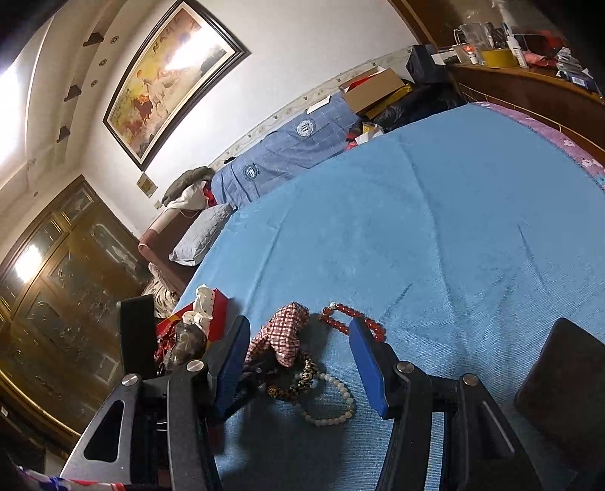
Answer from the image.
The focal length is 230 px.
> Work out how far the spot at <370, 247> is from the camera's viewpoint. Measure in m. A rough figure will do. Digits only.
0.28
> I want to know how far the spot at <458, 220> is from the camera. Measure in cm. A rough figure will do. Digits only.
22
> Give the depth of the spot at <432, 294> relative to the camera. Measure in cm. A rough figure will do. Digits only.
19
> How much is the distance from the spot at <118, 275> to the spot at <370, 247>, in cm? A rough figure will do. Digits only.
395
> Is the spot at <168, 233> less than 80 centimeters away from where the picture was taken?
No.
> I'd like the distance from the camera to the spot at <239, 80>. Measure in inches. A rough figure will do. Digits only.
56
